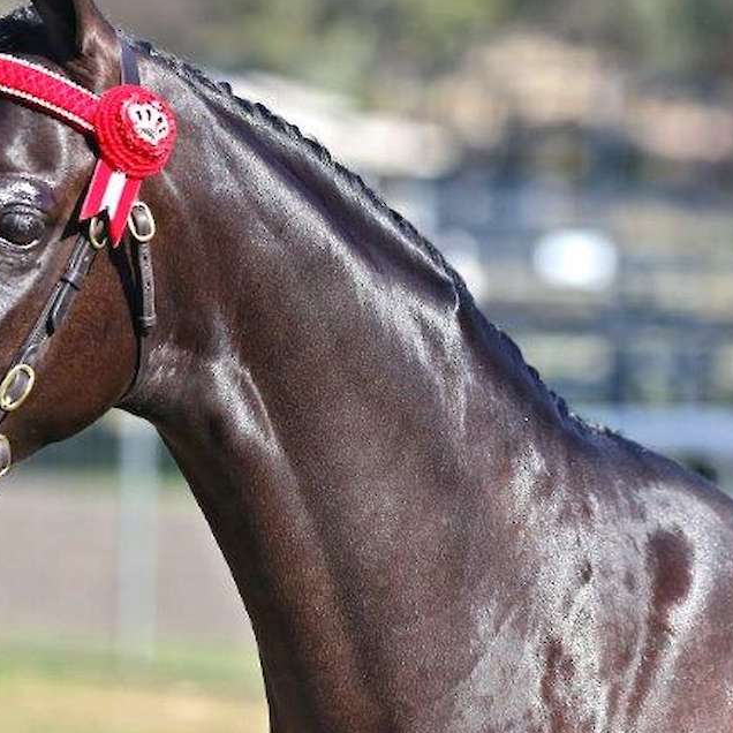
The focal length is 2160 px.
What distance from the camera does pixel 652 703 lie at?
8.84 ft

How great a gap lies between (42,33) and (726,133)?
48.7m

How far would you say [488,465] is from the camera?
275 cm

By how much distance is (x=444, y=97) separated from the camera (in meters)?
53.7

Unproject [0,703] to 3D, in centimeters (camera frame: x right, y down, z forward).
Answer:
(-192, 177, 1132)

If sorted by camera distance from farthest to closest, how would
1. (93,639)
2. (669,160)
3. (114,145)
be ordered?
(669,160) → (93,639) → (114,145)

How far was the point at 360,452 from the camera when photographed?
8.76 ft

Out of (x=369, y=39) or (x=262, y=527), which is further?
(x=369, y=39)

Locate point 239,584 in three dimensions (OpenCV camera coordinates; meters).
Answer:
(-0.16, 0.27, 2.70)

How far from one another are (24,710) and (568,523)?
28.5 feet

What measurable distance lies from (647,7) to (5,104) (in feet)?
155

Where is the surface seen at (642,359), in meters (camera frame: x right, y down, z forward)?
(2.82, -0.08, 22.10)

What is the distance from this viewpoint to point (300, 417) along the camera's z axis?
2648 millimetres

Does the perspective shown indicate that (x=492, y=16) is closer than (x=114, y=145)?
No

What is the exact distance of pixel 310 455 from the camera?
2651 mm

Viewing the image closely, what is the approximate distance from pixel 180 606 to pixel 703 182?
35809 mm

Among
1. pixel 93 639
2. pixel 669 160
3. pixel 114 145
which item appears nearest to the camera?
pixel 114 145

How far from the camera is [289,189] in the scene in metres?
2.68

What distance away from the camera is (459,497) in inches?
107

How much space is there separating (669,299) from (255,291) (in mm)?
24595

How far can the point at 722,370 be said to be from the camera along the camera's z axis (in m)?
22.5

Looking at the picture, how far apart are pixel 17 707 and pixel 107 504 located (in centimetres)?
817

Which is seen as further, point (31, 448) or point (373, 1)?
point (373, 1)
